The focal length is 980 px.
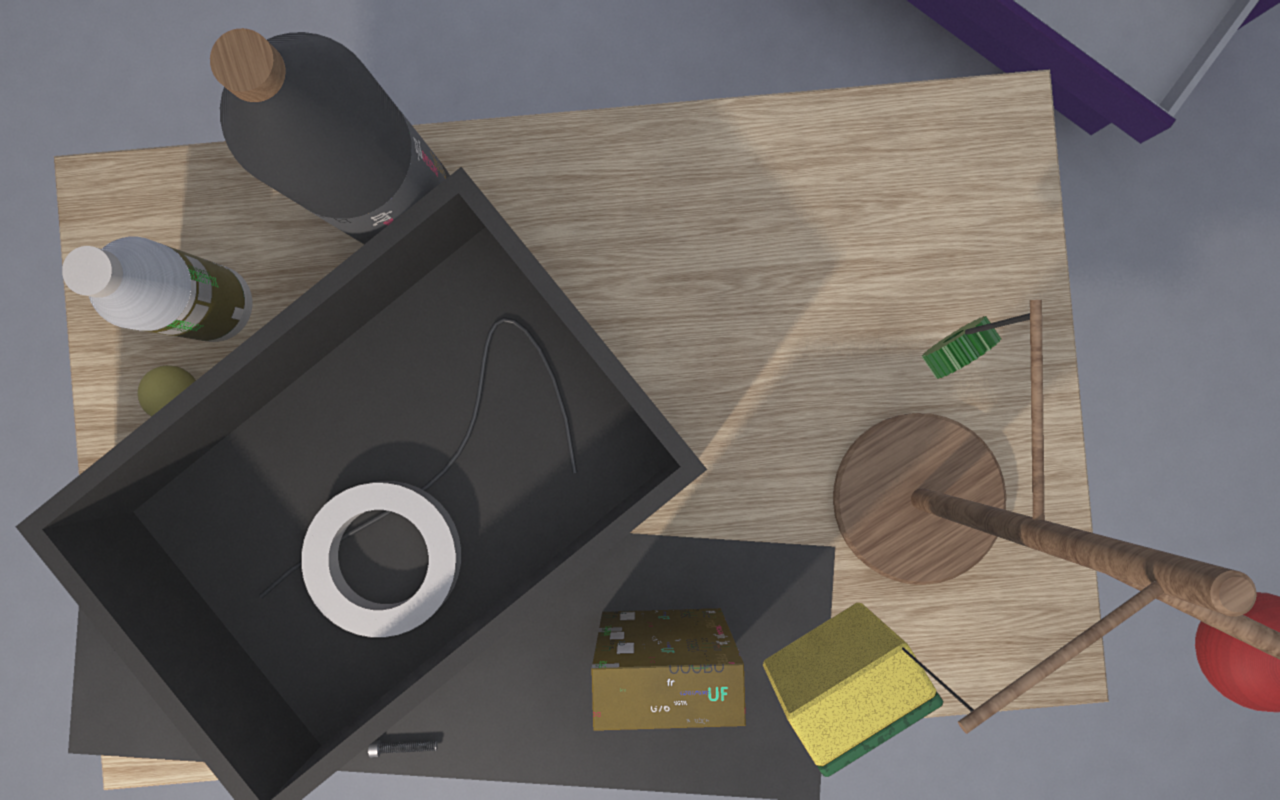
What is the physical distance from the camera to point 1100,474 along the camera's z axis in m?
1.587

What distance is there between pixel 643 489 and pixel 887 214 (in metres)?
0.293

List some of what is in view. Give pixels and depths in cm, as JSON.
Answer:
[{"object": "bottle", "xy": [160, 289], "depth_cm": 63.6}, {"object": "gear", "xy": [960, 348], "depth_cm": 63.5}]

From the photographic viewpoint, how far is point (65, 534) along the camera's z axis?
2.188 ft

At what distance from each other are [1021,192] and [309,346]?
56.0cm

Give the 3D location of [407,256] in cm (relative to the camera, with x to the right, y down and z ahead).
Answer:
(-16.5, -10.2, 69.3)

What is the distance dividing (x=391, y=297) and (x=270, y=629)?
27.6cm

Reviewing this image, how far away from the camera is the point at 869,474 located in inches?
29.74

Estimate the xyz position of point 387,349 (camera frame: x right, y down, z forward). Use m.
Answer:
(-0.198, -0.040, 0.767)

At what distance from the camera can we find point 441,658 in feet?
2.200

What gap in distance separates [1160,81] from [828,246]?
0.717 m

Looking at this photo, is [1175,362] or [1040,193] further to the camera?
[1175,362]

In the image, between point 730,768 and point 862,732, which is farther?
point 730,768

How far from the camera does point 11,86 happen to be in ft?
5.230

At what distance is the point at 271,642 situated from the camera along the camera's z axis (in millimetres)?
764

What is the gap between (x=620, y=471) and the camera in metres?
0.766

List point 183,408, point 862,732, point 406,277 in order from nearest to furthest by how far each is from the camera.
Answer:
point 862,732, point 183,408, point 406,277

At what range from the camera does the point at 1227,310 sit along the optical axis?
1.590m
